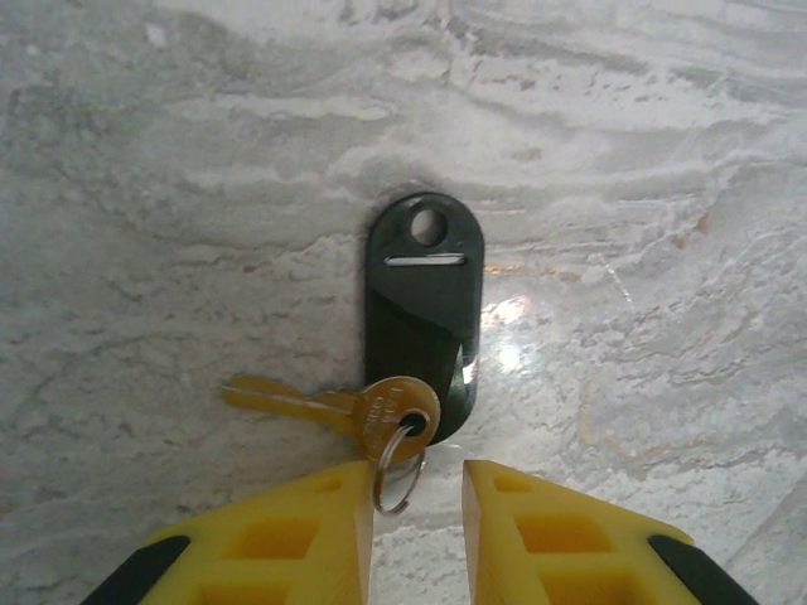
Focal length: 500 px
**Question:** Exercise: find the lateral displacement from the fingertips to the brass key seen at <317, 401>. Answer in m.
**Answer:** left by 0.018

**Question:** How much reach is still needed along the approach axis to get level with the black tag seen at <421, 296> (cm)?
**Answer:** 1.3

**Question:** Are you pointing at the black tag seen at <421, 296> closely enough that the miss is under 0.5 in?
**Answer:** No

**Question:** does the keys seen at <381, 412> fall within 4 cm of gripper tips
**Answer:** Yes

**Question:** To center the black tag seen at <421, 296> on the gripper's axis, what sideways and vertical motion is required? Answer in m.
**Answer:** right by 0.001, up by 0.034

